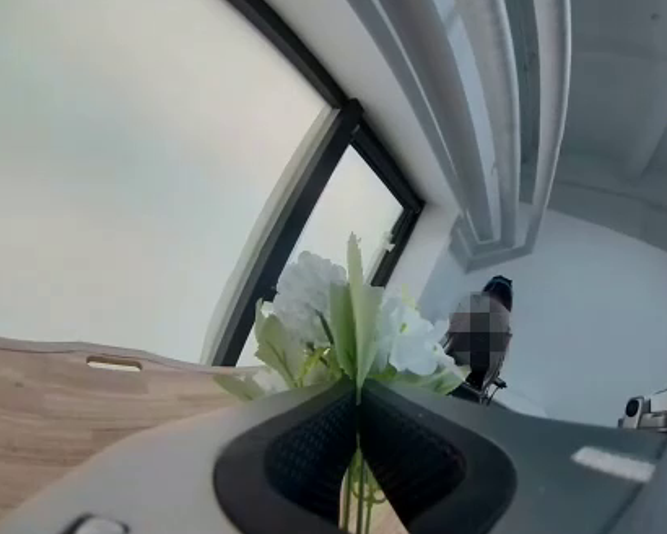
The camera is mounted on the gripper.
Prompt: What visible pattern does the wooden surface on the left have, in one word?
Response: Grain

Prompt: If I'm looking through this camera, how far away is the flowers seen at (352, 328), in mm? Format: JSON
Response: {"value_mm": 102}

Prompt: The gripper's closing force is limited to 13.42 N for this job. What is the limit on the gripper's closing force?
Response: 13.42 N

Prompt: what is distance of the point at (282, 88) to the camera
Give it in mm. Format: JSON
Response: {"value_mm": 797}

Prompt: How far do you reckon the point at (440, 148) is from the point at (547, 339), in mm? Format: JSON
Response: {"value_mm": 1923}

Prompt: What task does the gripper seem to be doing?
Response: Holding artificial-looking flowers by their stems

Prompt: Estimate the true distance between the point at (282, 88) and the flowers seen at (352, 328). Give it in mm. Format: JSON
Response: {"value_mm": 1003}

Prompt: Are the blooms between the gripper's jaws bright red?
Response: No, the blooms are white.

